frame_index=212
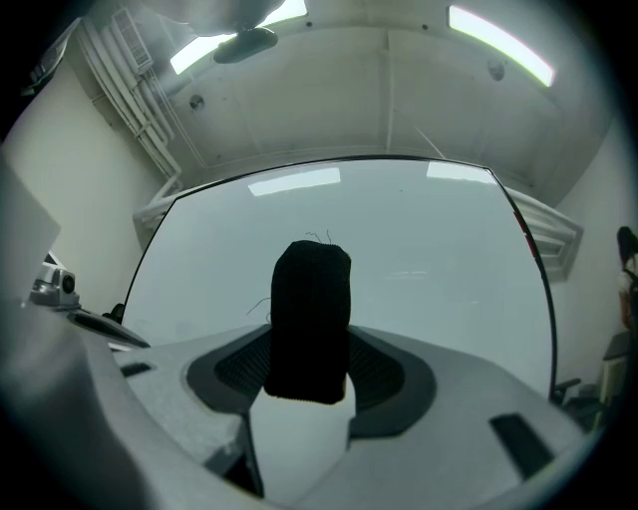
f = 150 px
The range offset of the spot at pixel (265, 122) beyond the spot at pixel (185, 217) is 100 cm.
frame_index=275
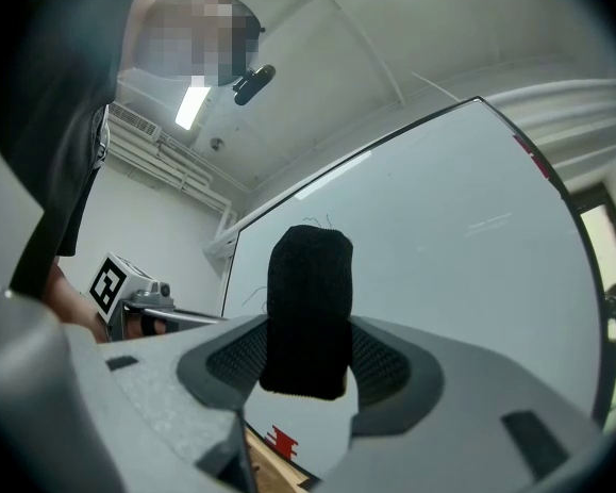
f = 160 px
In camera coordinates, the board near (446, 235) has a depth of 23 cm.
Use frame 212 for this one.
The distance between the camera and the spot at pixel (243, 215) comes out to 34 cm.
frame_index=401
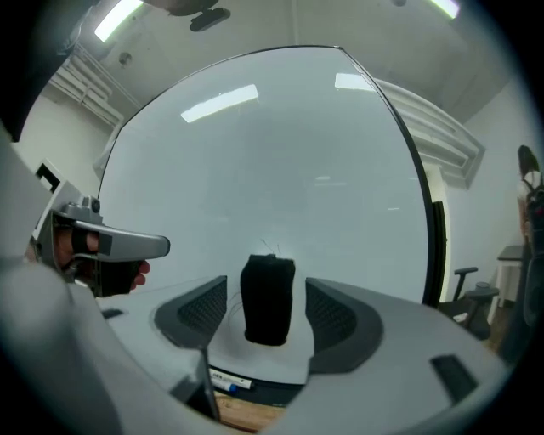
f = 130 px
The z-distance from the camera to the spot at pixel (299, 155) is 19 cm.
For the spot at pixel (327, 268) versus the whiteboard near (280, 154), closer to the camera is the spot at pixel (327, 268).
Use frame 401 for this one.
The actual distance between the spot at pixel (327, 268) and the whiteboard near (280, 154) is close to 18 cm.
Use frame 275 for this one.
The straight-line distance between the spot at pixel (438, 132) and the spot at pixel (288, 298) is 50 cm.
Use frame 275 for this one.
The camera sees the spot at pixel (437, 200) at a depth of 26 cm.
